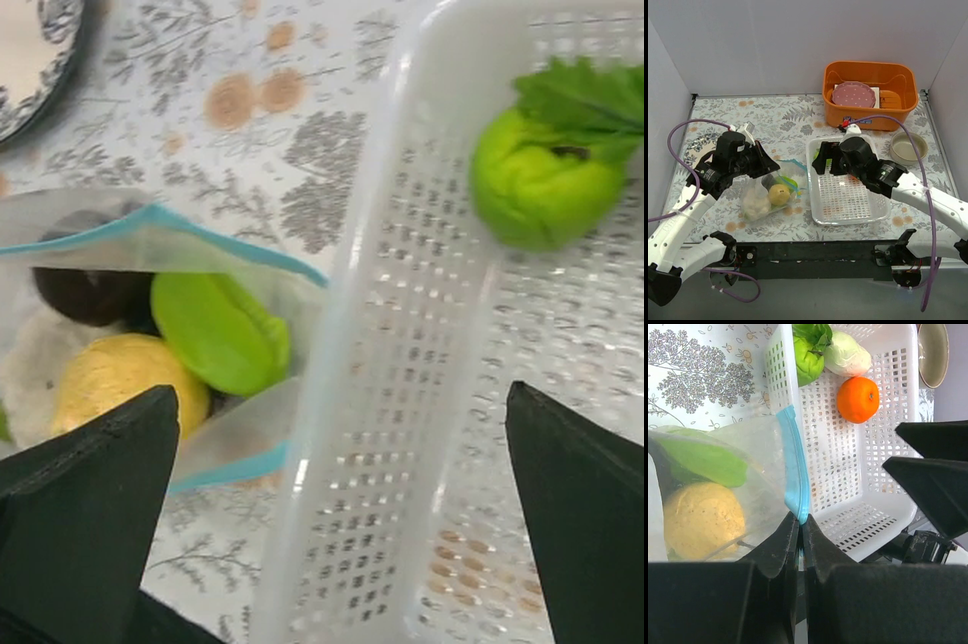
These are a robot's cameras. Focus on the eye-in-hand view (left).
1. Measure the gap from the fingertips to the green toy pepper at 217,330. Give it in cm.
17.8cm
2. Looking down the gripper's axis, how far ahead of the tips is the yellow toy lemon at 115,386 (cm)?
7.6cm
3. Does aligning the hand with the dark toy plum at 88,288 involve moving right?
Nope
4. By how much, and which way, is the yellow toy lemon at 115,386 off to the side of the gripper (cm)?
Left by 10.8cm
